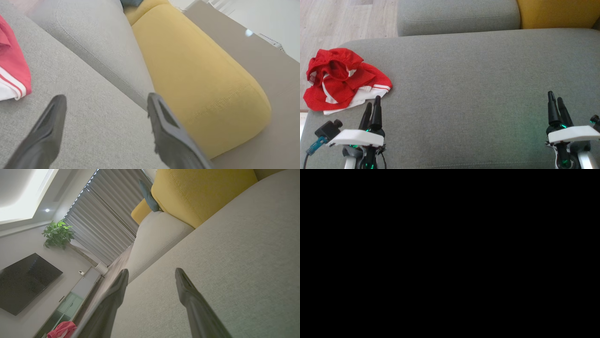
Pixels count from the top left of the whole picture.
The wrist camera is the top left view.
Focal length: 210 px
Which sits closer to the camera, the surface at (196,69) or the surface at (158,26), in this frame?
The surface at (196,69).
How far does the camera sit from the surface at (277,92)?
105.9 cm.
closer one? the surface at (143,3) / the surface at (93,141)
The surface at (93,141).
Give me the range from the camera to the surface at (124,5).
197.5 cm.
